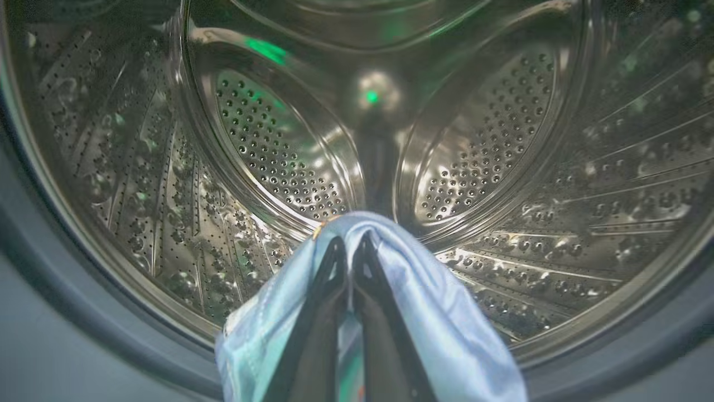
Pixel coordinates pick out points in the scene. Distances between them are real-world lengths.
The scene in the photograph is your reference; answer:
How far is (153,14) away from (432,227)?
394 millimetres

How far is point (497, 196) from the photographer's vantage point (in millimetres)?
362

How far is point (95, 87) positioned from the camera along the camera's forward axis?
19.6 cm

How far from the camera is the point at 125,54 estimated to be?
218mm

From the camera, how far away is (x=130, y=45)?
0.718 feet

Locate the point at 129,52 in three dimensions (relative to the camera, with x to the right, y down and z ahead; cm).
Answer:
(-19.1, -11.8, 22.0)

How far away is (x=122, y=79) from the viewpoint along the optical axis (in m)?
0.219

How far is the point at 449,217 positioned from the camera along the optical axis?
39.3 cm

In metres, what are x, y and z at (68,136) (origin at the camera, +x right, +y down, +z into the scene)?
(-0.193, -0.038, 0.172)

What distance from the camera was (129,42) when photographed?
217 millimetres

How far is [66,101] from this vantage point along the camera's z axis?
0.172 m

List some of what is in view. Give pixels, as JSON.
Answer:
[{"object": "perforated steel drum", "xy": [267, 144]}]
